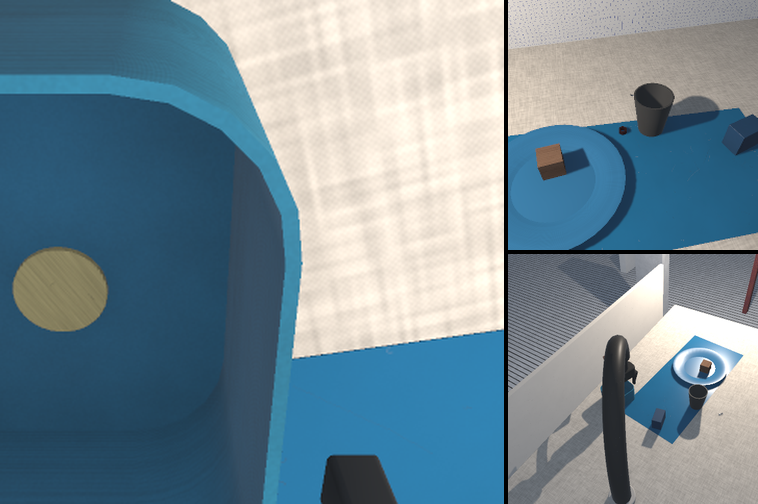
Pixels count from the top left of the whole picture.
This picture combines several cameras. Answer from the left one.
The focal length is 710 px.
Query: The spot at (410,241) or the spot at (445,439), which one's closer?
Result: It looks like the spot at (410,241) is nearer.
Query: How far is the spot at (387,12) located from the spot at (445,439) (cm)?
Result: I'd say 11.6 cm.
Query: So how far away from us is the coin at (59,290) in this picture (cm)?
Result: 16.2 cm.
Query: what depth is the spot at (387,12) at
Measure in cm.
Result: 14.8 cm.
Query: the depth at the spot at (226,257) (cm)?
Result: 16.5 cm, roughly.
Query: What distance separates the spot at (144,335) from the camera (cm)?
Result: It's 17.3 cm away.
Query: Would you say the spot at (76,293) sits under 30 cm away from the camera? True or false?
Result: true
